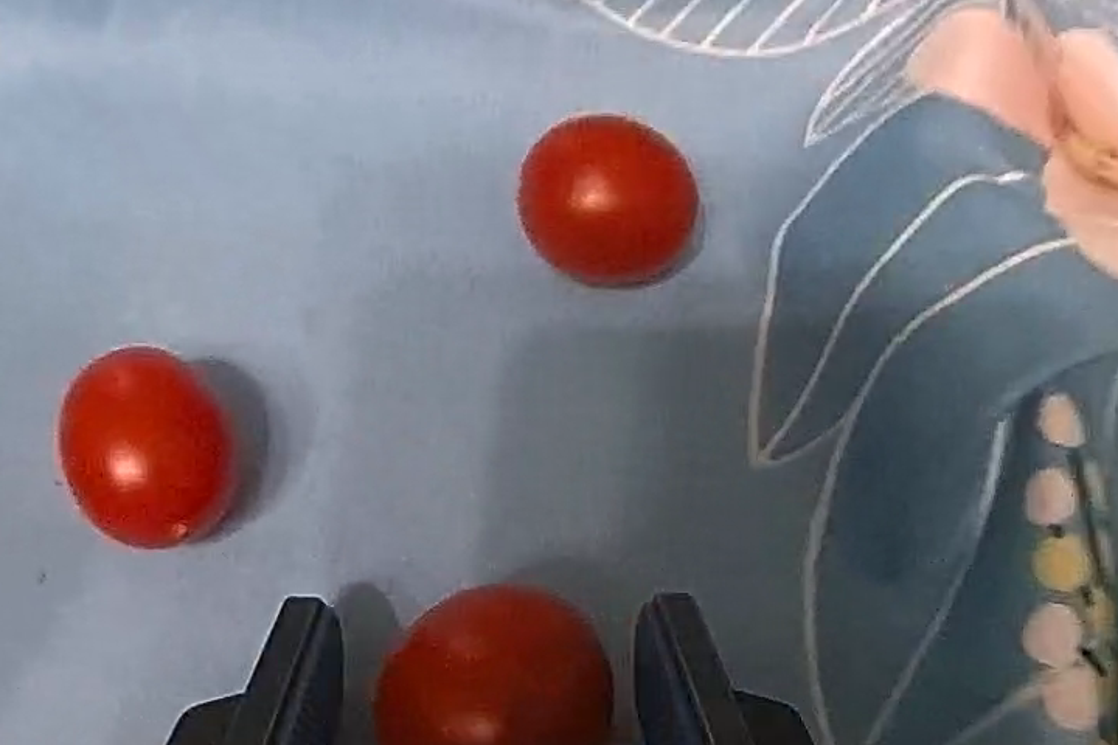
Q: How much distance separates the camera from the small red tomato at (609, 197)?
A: about 5.8 inches
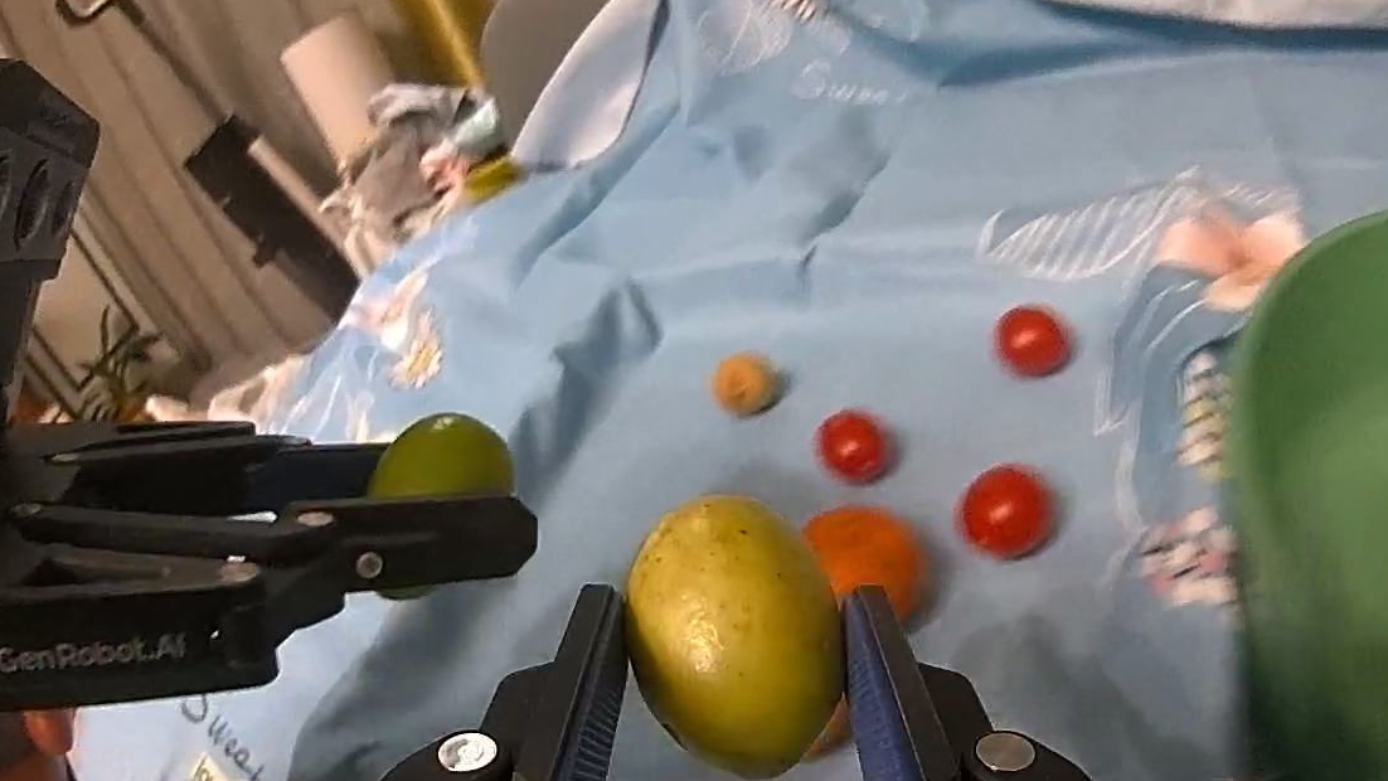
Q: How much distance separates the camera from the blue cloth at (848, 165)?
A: about 17.7 inches
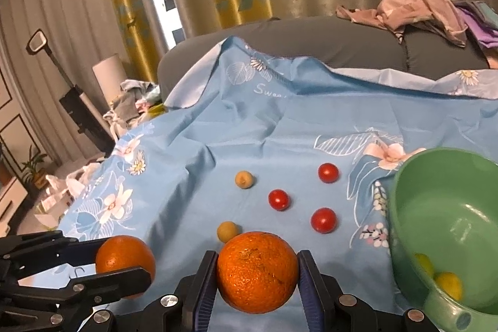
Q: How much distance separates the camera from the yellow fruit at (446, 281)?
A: about 5.9 inches
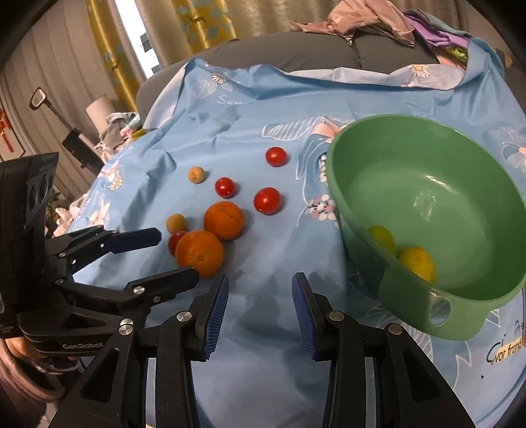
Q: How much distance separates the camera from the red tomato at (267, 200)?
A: about 8.2 inches
